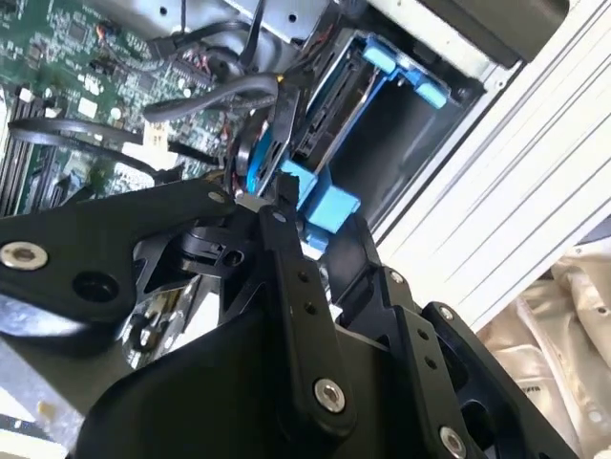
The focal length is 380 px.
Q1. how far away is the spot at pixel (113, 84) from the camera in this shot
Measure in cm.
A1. Approx. 30.9cm.

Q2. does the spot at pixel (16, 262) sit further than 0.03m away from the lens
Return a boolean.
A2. True

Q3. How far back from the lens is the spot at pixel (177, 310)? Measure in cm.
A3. Approx. 34.3cm.

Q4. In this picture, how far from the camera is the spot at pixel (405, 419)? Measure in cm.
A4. Approx. 7.2cm.

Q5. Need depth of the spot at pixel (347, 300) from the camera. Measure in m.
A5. Approx. 0.125m.

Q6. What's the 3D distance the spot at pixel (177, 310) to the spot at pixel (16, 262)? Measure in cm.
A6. Approx. 29.8cm.

